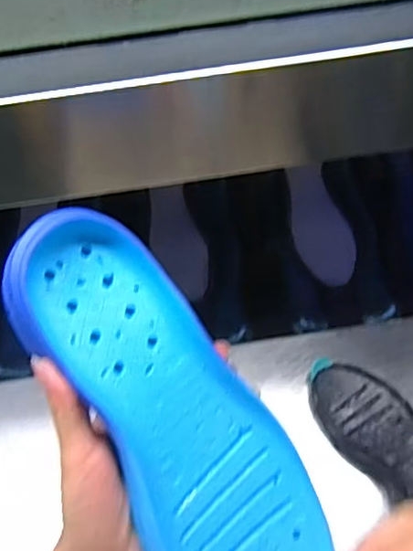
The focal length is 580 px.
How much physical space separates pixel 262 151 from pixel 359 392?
1.234 feet

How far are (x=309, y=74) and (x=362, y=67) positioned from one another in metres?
0.086

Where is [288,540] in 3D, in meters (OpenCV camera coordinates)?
(0.045, 0.141, 0.337)

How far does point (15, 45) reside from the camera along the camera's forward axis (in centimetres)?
37.9

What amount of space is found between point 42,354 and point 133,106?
0.666 m

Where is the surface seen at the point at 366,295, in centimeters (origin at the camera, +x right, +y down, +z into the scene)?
(22.9, 2.4, 83.1)

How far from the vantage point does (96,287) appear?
0.329 m

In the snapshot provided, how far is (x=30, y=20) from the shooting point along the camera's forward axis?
0.392 m

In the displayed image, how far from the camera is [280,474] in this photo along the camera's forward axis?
0.345 m

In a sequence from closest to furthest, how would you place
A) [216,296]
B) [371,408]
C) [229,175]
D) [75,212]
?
[75,212], [371,408], [216,296], [229,175]

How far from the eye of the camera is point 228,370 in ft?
1.103

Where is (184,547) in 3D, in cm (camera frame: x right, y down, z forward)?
(-1.1, 13.6, 31.9)

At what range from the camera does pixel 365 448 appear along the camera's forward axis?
1.996 ft

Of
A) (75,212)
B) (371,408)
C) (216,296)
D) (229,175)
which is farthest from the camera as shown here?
(229,175)

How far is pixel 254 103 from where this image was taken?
813 millimetres

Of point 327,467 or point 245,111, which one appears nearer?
point 327,467

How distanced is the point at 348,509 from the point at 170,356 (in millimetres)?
404

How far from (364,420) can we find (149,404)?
1.189ft

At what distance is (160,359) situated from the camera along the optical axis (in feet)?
1.092

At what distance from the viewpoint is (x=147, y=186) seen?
32.24 inches

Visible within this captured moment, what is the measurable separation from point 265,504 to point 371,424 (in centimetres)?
31.3

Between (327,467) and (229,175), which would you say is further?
(229,175)
